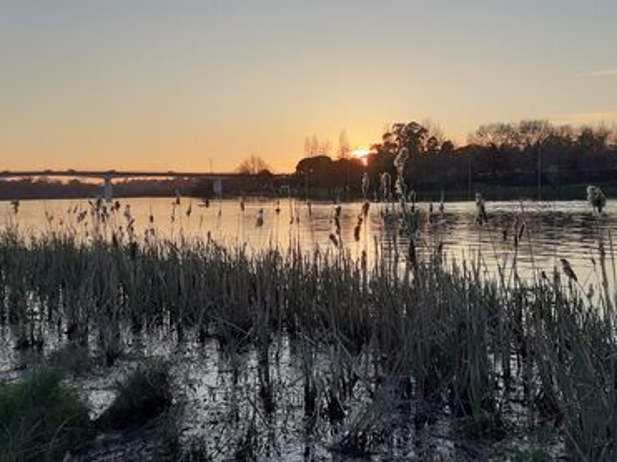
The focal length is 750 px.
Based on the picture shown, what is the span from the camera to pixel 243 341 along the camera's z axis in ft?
26.8

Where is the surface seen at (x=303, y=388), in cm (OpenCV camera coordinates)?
(-4, 127, 608)

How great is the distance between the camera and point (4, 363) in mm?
7682

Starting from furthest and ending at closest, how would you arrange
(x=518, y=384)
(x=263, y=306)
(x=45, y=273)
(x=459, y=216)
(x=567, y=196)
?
1. (x=567, y=196)
2. (x=459, y=216)
3. (x=45, y=273)
4. (x=263, y=306)
5. (x=518, y=384)

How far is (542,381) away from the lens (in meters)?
5.25

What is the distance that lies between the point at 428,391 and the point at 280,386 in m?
1.25

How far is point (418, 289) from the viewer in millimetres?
6486

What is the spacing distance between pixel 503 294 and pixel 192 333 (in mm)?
4152

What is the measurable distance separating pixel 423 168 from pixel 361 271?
32.1 meters

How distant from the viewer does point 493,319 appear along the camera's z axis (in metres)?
7.26

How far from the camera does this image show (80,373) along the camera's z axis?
714cm

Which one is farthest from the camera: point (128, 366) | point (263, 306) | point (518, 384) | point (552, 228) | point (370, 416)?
point (552, 228)

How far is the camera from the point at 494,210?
4120 centimetres

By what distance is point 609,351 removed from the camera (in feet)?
17.6

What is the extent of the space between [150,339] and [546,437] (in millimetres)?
5287

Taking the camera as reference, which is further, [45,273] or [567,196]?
[567,196]

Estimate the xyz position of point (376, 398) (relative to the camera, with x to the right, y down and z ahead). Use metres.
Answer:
(0.45, 1.09, 4.89)

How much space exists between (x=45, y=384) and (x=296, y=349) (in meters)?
3.01

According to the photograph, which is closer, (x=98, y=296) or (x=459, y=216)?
(x=98, y=296)

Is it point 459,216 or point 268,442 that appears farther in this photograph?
point 459,216

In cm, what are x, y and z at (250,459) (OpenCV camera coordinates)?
(-37, 145, 478)

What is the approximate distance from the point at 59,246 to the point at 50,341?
471 cm

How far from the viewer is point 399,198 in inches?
289
